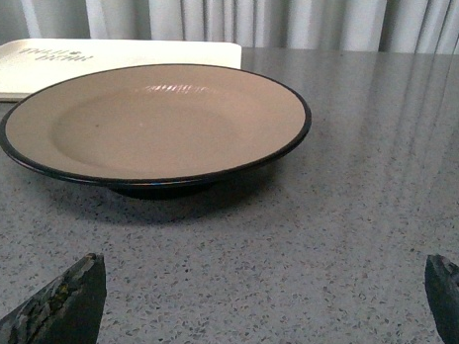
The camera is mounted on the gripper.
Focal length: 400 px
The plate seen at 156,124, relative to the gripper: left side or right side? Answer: left
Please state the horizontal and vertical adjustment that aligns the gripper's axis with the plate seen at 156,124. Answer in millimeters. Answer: left: 69 and down: 64
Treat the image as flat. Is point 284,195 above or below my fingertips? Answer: above
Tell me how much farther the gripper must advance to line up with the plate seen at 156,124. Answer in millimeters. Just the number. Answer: 250
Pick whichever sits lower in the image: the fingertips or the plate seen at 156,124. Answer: the fingertips
